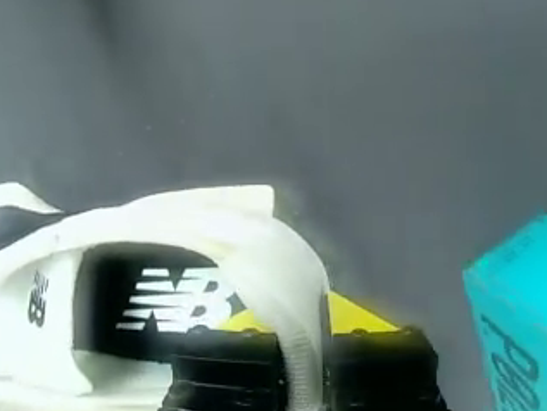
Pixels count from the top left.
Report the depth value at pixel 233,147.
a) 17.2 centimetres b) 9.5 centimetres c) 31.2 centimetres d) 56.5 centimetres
c)
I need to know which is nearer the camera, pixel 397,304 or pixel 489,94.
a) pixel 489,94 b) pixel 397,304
a)
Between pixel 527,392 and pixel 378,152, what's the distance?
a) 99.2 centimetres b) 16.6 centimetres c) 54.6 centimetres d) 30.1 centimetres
d)
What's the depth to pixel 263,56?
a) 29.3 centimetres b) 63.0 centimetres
a)
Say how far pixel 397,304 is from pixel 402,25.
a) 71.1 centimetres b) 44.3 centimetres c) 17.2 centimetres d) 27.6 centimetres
d)
